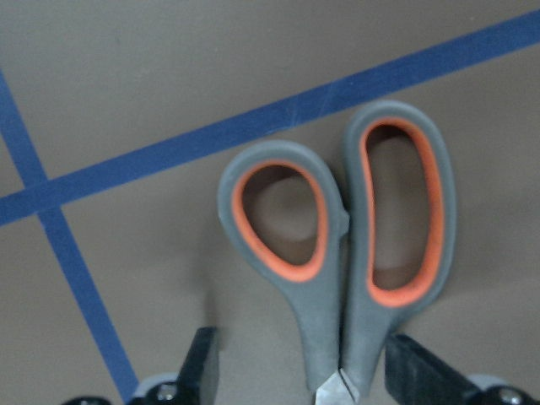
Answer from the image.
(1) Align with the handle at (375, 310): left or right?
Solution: right
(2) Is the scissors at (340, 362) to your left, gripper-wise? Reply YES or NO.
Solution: NO
